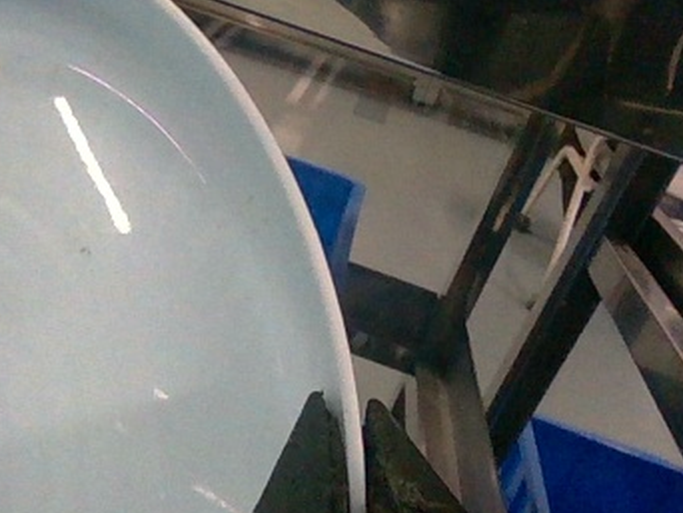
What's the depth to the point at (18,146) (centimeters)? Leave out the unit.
12.6
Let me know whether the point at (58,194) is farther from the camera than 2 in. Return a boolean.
true
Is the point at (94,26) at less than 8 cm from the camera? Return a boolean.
false
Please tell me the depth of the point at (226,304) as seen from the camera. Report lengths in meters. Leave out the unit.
0.110
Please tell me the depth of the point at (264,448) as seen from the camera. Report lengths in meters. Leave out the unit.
0.104
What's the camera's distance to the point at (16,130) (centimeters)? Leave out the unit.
12.7
